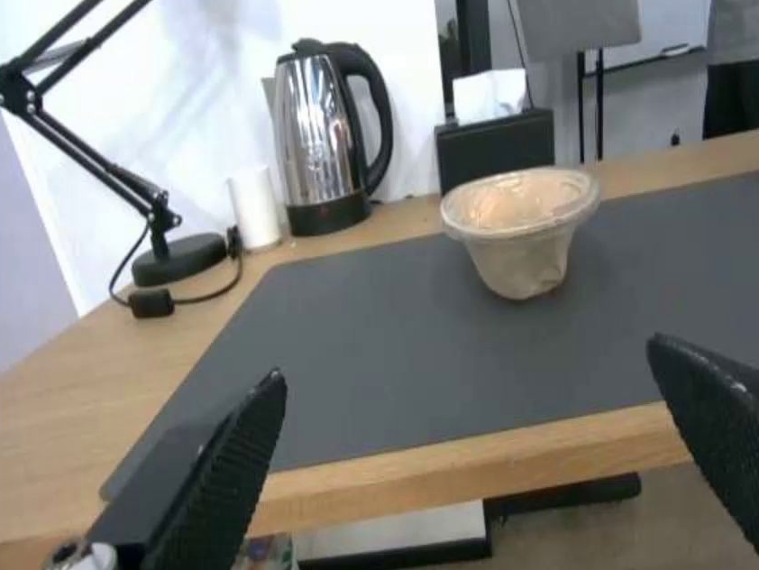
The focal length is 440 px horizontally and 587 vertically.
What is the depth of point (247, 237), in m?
0.712
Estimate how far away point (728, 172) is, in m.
0.636
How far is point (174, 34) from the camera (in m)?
0.802
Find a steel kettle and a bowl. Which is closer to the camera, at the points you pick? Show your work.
Steel kettle: at (329, 179), depth ~ 72.5 cm
Bowl: at (525, 250), depth ~ 36.4 cm
Compare the depths: 36.4 < 72.5
Closer: bowl
